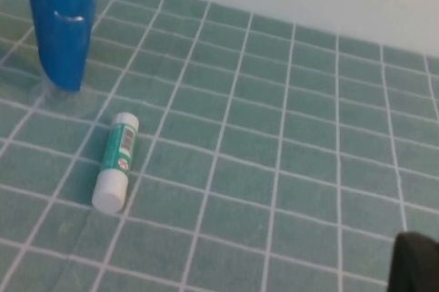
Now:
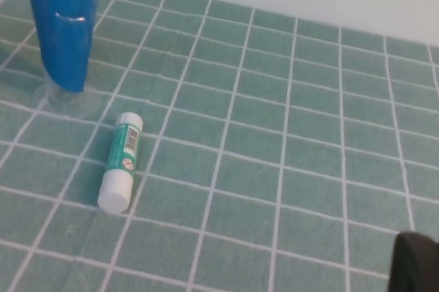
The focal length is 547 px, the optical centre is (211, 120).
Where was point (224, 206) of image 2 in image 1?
[219, 208]
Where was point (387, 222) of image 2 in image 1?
[381, 229]
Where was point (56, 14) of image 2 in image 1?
[55, 12]
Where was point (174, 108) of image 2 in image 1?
[170, 109]
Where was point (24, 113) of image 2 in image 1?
[19, 111]
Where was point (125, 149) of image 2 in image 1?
[121, 149]
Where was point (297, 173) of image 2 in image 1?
[292, 178]
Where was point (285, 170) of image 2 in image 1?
[281, 175]
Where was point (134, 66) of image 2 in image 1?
[131, 67]
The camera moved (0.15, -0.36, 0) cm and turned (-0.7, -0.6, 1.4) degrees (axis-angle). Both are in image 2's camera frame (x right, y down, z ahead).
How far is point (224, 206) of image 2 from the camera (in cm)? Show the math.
Match in image 1: (219, 208)
Lens distortion: small
Without the rotation = (219, 208) rotated by (0.7, 0.6, -1.4) degrees = (227, 201)
Shift in y = 201 − 206 = -5 px, too small to triangulate
Depth by eye ≈ 38.3 cm
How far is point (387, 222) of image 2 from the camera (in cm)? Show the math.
Match in image 1: (381, 229)
Lens distortion: small
Without the rotation = (381, 229) rotated by (0.7, 0.6, -1.4) degrees = (389, 218)
Shift in y = 218 − 222 = -4 px, too small to triangulate
Depth by eye ≈ 39.9 cm
